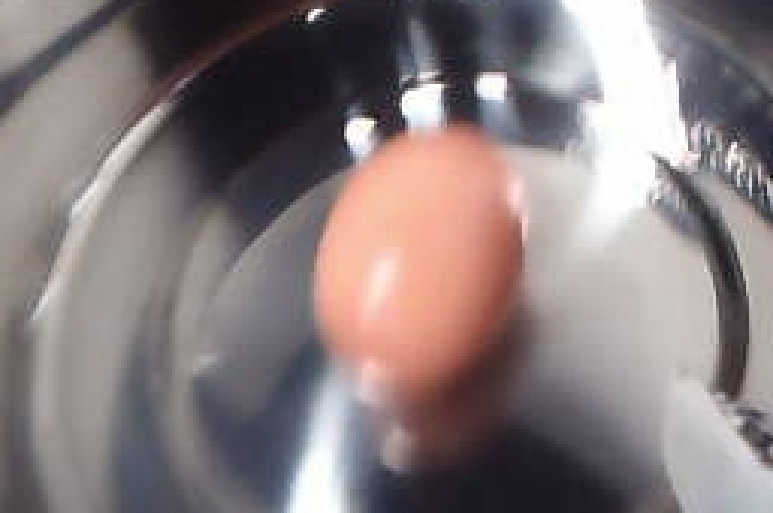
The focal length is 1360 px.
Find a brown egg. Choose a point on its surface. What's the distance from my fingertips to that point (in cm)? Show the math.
Where the fingertips would meet: at (216, 433), depth ≈ 13.4 cm
Brown egg: at (418, 264), depth ≈ 27.5 cm
Forward = object depth - fingertip depth = 27.5 - 13.4 = 14.1 cm
Right of the fingertips ≈ 4.1 cm
Down from the fingertips ≈ -0.7 cm
Straight-line distance = √(forward² + right² + down²) = √(14.1² + 4.1² + (-0.7)²) = 14.7 cm
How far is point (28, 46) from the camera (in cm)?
29.9
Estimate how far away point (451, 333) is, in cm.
27.5
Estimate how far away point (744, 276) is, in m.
0.30
